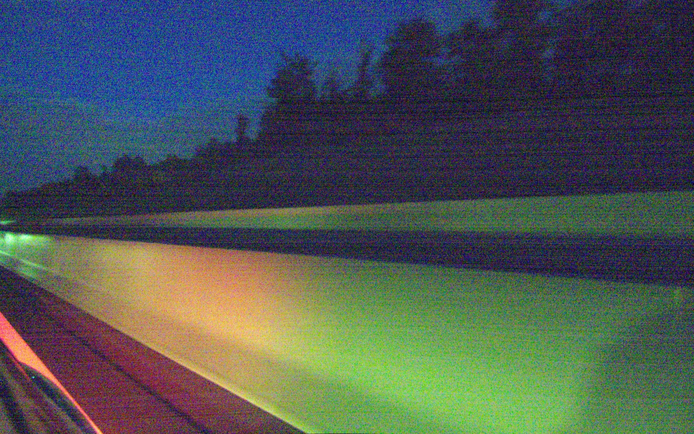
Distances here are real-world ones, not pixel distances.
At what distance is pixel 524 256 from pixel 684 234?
1.09 m

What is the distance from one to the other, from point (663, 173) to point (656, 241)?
74.7 ft

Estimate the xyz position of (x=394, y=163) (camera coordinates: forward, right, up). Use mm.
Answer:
(36262, 5353, 5097)

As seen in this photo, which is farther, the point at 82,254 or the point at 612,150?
the point at 612,150

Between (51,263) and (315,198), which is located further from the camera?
(315,198)

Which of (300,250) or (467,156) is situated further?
(467,156)

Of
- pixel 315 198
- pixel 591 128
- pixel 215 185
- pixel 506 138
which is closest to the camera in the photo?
pixel 591 128

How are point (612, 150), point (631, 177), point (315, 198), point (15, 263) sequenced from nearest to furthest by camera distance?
point (15, 263)
point (631, 177)
point (612, 150)
point (315, 198)

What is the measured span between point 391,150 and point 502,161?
13957 millimetres

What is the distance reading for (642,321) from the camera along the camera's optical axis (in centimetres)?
152

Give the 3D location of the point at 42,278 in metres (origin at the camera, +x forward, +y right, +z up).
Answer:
(8.63, -7.17, -1.46)

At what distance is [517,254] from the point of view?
3345mm

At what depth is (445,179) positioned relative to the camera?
29.8 m

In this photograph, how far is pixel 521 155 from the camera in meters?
27.6

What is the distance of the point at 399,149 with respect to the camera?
39201 mm

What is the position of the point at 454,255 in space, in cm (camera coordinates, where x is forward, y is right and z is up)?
(368, 115, -40)

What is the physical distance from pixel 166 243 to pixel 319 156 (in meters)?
42.3

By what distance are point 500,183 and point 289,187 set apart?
25008mm

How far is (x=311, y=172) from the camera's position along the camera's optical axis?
44715 mm

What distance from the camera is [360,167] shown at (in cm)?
3910

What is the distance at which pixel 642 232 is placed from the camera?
8.15 feet

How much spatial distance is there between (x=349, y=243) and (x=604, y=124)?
2964 cm

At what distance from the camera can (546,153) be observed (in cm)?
2637
